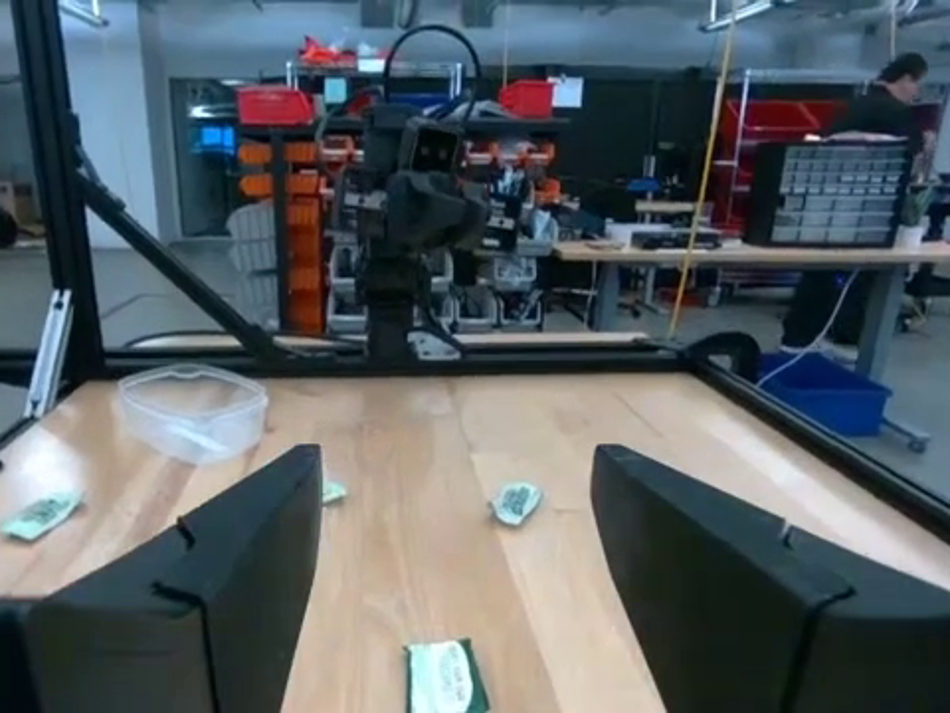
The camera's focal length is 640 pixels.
<question>I need the distance between the fingertips and the green-and-white Stevia sachet @ (444, 680). Measure in m. Digits only.</question>
<answer>0.254</answer>
